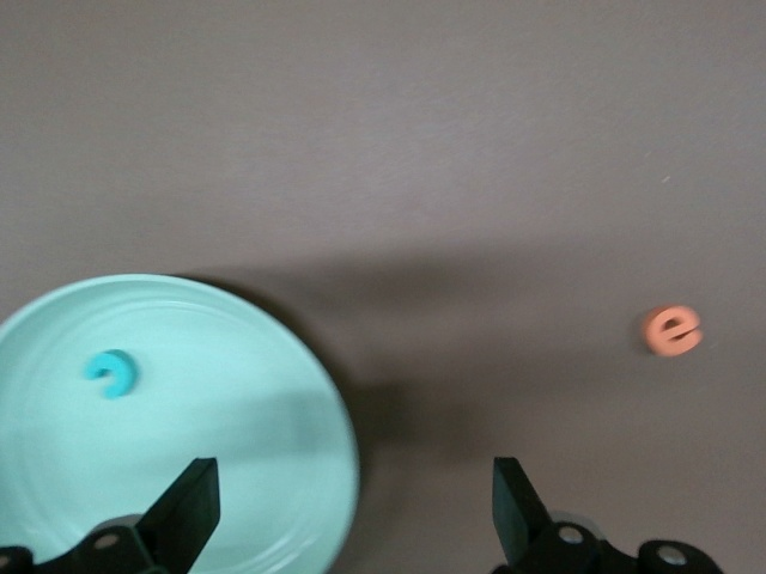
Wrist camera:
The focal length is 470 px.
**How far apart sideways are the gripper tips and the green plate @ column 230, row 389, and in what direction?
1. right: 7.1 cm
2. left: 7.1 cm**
2. left: 7.1 cm

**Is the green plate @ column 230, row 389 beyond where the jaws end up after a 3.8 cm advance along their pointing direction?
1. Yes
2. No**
1. Yes

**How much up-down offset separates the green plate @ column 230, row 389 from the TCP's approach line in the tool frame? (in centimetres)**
Up: 0.5 cm.

